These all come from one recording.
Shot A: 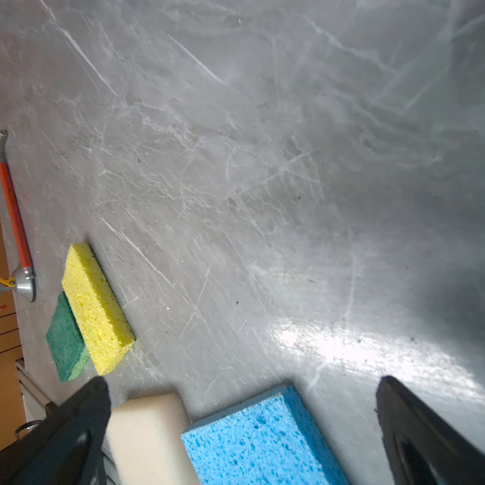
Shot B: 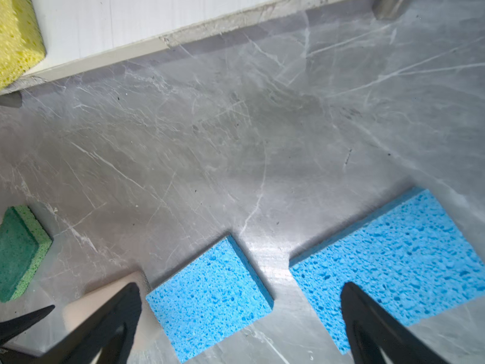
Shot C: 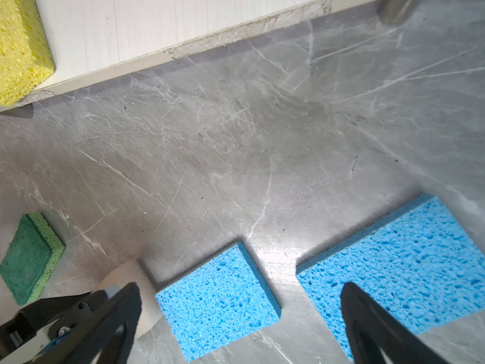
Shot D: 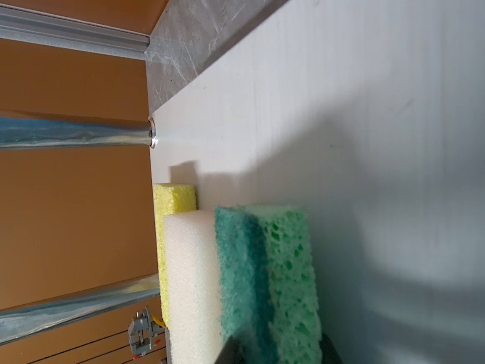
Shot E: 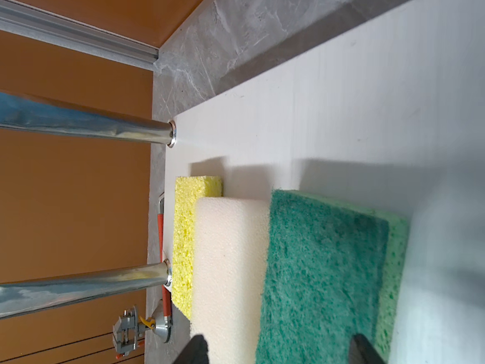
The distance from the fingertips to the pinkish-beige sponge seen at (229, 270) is 9.7 cm.
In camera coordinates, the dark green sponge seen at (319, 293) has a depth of 12.7 cm.
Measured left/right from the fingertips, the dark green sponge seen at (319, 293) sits 1.8 cm right.
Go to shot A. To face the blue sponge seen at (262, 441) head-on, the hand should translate 1.1 cm right and 9.1 cm down.
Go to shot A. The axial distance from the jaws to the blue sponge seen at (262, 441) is 3.4 cm.
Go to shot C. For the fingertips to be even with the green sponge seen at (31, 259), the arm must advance 14.4 cm.
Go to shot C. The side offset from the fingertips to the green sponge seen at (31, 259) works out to 29.7 cm left.
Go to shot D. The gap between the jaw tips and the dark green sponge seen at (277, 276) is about 3.2 cm.
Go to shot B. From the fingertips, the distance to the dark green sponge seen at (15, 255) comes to 36.0 cm.
